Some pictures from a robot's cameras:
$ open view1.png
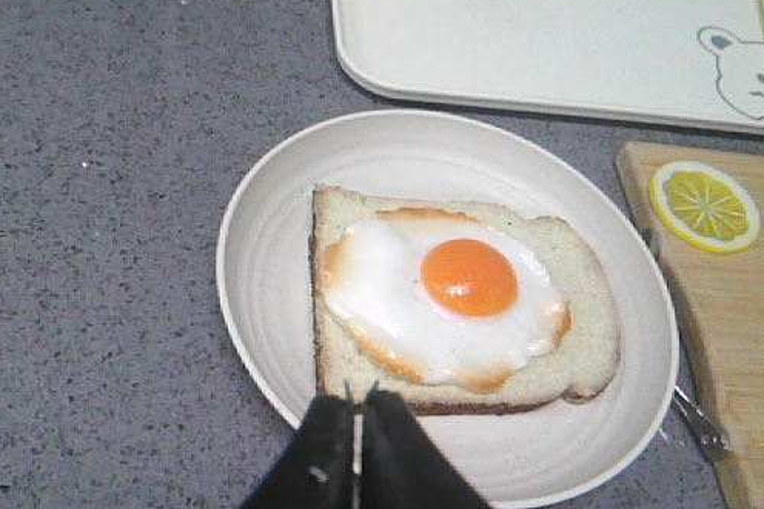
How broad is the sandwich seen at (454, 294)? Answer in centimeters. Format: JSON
{"result_cm": 13.5}
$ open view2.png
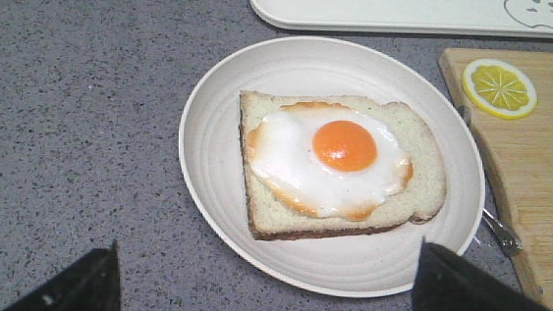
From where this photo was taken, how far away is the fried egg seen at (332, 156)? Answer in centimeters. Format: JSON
{"result_cm": 30.4}
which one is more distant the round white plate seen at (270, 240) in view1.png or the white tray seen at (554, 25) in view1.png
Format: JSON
{"result": "white tray"}
